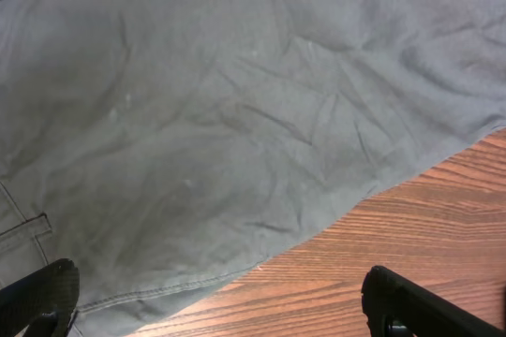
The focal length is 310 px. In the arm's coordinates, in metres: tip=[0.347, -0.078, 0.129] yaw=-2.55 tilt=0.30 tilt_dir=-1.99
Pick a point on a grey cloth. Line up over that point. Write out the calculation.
Grey cloth: at (160, 134)
Where the gripper would land: (174, 160)
Offset right in the image ≈ -0.009 m
Offset up in the image ≈ 0.019 m
Image right, in the arm's axes = (cos(yaw), sin(yaw)) = (cos(-2.55), sin(-2.55)) = (-0.830, -0.558)
Image up, in the arm's axes = (-sin(yaw), cos(yaw)) = (0.558, -0.830)
Move = offset right × image right + offset up × image up = -0.009 × (-0.830, -0.558) + 0.019 × (0.558, -0.830) = (0.018, -0.011) m
Goal = tip + move = (0.347, -0.078) + (0.018, -0.011) = (0.365, -0.089) m
Distance to move = √(0.018² + (-0.011)²) = 0.021 m
Lined up before moving (within 0.02 m)? 0.021 ≥ 0.02, so no
